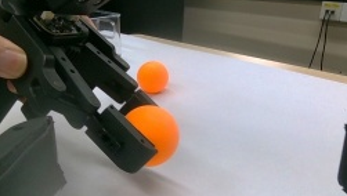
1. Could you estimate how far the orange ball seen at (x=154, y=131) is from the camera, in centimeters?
18.4 cm.
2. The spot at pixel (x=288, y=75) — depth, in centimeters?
43.1 cm.
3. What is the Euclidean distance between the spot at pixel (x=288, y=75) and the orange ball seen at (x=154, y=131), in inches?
12.1 in.
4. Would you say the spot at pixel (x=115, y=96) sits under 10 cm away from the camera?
No.
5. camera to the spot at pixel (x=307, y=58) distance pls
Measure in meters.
1.536 m.
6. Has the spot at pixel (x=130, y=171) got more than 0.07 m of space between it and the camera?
Yes.
